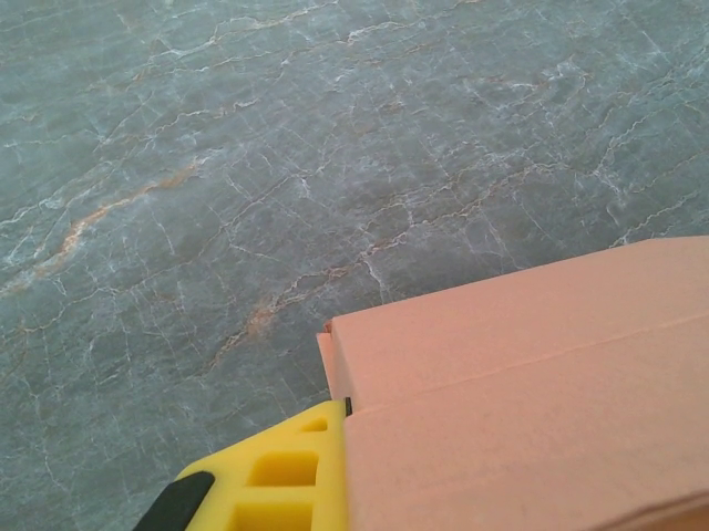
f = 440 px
**i need the depth for the spot at pixel (400, 243)**
About 0.23 m.

**i need the depth for the spot at pixel (130, 365)**
About 0.20 m.

**i need the depth for the spot at pixel (338, 478)**
About 0.06 m.

**i need the depth for the spot at pixel (63, 172)**
About 0.25 m.

**i need the depth for the spot at pixel (312, 219)**
About 0.24 m.

**i need the depth for the spot at pixel (491, 272)**
About 0.23 m.

